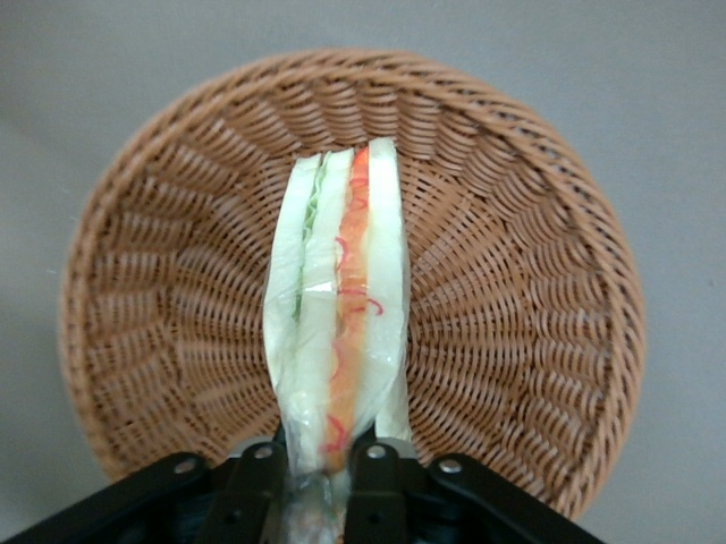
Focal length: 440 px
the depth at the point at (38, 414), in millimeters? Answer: around 297 mm
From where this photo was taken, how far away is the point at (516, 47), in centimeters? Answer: around 24.1 cm
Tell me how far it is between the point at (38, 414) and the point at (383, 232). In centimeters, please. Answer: around 28.8 cm
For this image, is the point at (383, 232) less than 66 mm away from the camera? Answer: no
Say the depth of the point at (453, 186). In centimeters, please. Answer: around 24.2 cm
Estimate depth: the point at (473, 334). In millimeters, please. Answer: around 251 mm
